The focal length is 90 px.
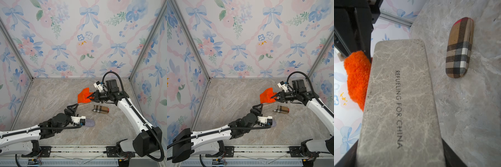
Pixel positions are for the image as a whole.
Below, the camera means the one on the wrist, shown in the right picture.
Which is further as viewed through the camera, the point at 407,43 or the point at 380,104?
the point at 407,43

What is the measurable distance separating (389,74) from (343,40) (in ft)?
0.226

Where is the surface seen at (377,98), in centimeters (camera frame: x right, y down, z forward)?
(-3.9, 1.4, 8.3)

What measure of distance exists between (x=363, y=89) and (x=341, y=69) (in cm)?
60.0

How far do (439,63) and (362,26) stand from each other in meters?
0.337

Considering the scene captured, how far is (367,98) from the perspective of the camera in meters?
0.083

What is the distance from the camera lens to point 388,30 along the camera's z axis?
70.2cm

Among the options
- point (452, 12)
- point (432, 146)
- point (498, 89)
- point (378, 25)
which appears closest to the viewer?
point (432, 146)

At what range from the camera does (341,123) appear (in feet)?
1.562

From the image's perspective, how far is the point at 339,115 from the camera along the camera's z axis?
47.6cm

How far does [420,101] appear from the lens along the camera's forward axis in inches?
3.43

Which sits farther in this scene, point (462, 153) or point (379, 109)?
point (462, 153)

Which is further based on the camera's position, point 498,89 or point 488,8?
point 488,8

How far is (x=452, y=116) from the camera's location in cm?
32.9

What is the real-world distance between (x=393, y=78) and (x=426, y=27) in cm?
52.0

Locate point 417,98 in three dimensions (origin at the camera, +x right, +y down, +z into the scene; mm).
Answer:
(-1, 13, 88)

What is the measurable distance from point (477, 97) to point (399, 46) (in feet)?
0.803

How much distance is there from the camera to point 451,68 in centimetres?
30.6

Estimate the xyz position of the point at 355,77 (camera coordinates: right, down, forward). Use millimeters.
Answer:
(-69, -6, 94)

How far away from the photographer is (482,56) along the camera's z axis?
274mm

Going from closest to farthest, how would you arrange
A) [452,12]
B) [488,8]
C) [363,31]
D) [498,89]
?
[363,31], [498,89], [488,8], [452,12]

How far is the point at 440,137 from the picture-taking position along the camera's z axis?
78mm

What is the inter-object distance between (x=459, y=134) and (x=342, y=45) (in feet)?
1.140
